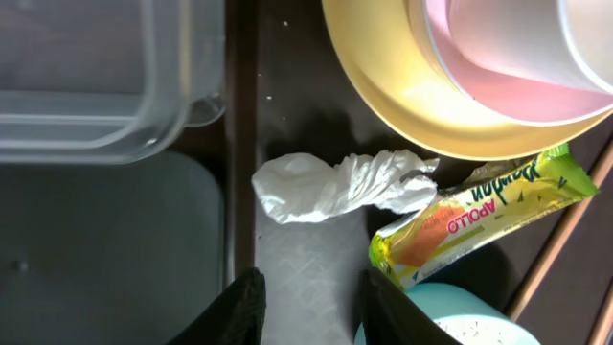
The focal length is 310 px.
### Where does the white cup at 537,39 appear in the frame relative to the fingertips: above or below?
above

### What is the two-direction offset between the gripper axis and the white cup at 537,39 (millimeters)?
72 mm to the right, then 67 mm up

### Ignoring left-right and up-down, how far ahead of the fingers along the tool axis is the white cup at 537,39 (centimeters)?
3.4 cm

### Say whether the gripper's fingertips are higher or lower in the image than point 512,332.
higher

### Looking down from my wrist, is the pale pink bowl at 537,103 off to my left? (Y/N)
N

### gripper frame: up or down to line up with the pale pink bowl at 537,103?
up

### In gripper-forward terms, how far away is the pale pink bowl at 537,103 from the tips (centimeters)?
6.4 cm

